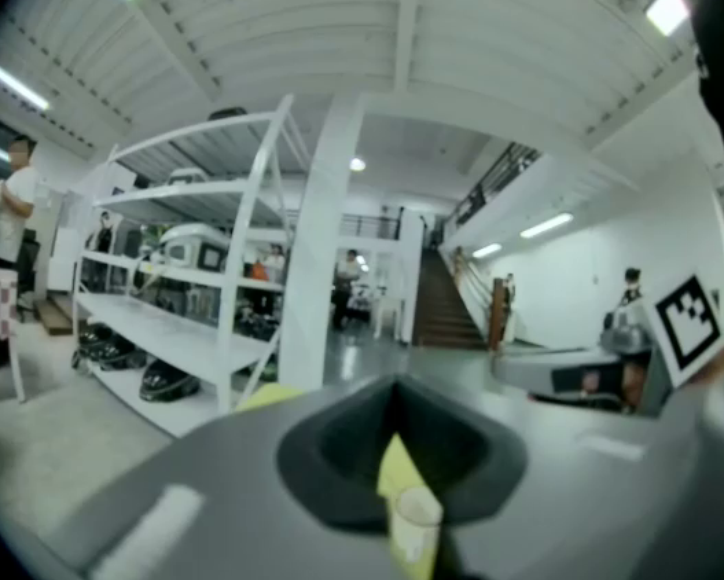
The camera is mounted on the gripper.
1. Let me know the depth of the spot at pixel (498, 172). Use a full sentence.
The spot at pixel (498, 172) has a depth from the camera of 3435 mm.
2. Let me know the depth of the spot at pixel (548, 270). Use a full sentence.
The spot at pixel (548, 270) has a depth from the camera of 2992 mm.
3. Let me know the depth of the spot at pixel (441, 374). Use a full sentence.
The spot at pixel (441, 374) has a depth from the camera of 1980 mm.
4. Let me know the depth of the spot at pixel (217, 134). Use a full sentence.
The spot at pixel (217, 134) has a depth from the camera of 952 mm.
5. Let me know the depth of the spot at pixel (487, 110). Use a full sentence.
The spot at pixel (487, 110) has a depth from the camera of 1198 mm.
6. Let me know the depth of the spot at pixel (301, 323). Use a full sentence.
The spot at pixel (301, 323) has a depth from the camera of 1238 mm.
